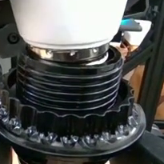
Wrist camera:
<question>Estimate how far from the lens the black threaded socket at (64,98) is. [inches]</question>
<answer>Approx. 3.0 inches</answer>
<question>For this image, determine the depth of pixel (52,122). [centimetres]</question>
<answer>Approx. 7.5 centimetres</answer>
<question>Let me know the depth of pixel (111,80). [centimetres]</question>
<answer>Approx. 8.0 centimetres</answer>
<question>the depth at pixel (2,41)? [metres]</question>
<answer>Approx. 0.145 metres</answer>
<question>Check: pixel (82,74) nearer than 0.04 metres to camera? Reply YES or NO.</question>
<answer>NO</answer>
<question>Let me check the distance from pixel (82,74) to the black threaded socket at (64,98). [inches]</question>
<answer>Approx. 0.3 inches</answer>
